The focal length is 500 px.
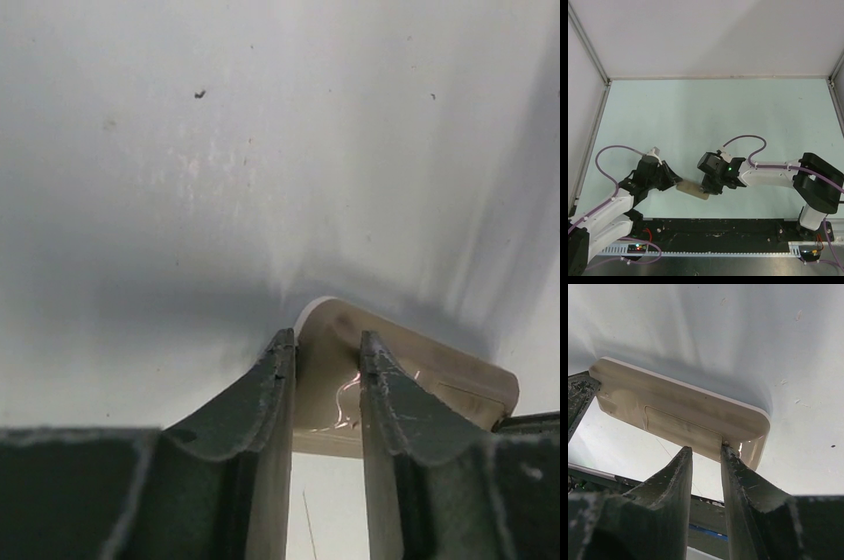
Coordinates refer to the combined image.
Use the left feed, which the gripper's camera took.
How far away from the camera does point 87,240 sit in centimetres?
11.7

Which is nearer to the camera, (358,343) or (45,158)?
(45,158)

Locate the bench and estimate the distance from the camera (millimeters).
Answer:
(71,176), 112 millimeters

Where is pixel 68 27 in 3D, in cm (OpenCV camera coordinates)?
(-4.1, -5.0, 10.3)

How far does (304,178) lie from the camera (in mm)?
143

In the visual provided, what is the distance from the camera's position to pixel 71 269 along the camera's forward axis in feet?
0.385

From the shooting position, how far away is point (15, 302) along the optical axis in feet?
0.372

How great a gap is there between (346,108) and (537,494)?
0.128 meters

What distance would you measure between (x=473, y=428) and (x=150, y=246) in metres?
0.084

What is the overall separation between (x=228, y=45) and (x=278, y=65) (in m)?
0.014

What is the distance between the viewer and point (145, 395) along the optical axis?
0.449 ft

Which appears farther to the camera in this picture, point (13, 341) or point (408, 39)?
point (408, 39)

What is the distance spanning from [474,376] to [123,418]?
0.421ft

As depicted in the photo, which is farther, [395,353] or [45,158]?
[395,353]

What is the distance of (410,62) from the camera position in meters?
0.150

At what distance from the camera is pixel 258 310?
0.148m

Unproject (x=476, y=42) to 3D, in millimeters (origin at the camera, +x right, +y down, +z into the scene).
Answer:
(66, -80, 162)

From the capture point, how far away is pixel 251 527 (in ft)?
0.224
